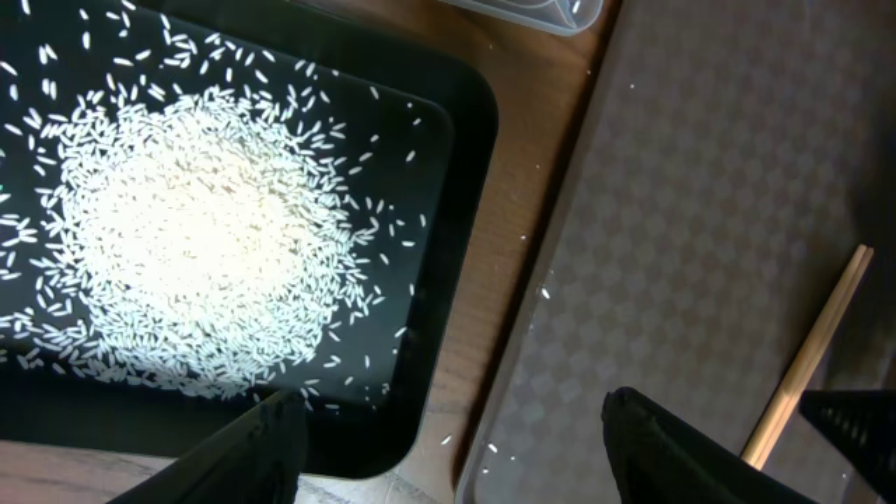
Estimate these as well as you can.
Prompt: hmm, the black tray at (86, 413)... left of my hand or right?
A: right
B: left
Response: B

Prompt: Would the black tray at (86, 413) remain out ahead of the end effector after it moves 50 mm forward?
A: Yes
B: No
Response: A

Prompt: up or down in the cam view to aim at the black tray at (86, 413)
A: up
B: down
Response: B

